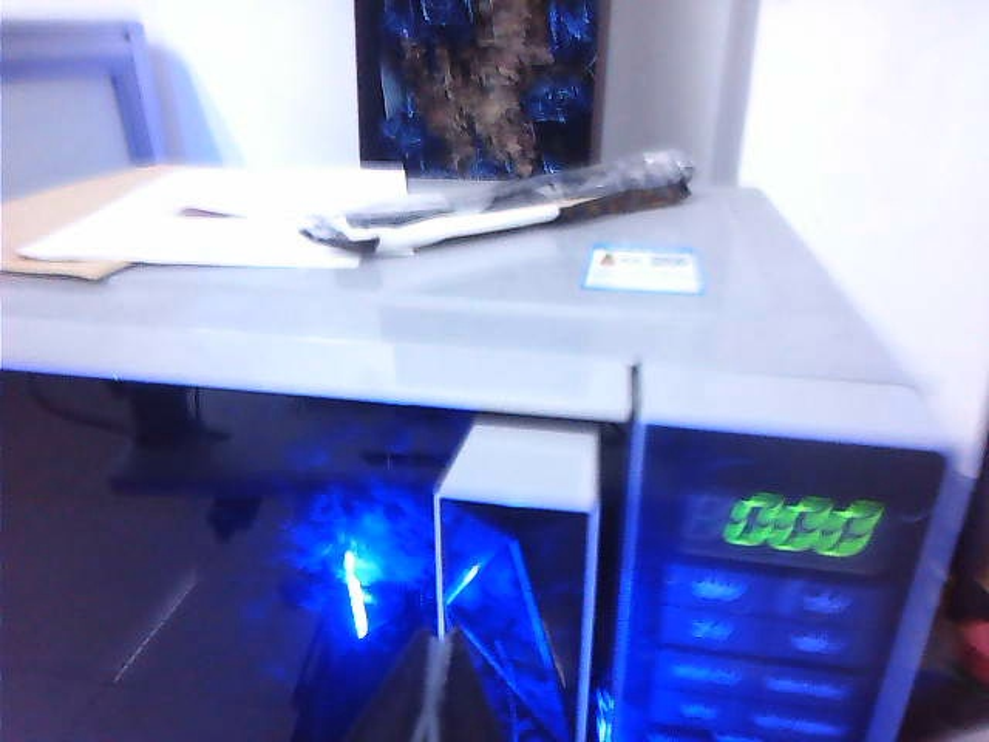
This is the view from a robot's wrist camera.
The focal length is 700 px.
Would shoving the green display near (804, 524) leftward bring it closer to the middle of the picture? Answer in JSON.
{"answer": "yes"}
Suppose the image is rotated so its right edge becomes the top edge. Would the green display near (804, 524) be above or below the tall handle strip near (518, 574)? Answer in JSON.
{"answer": "above"}
